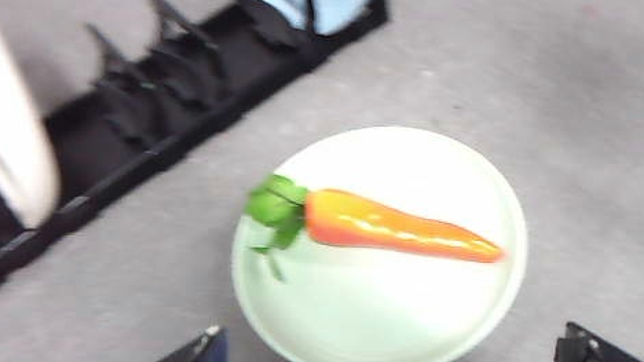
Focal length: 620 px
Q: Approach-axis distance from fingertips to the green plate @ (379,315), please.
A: Approx. 26.4 centimeters.
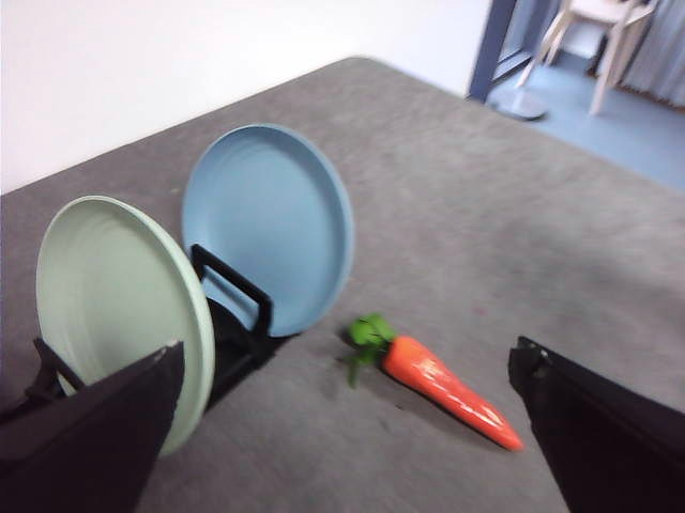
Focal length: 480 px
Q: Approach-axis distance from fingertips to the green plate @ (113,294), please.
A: Approx. 25.0 centimeters.
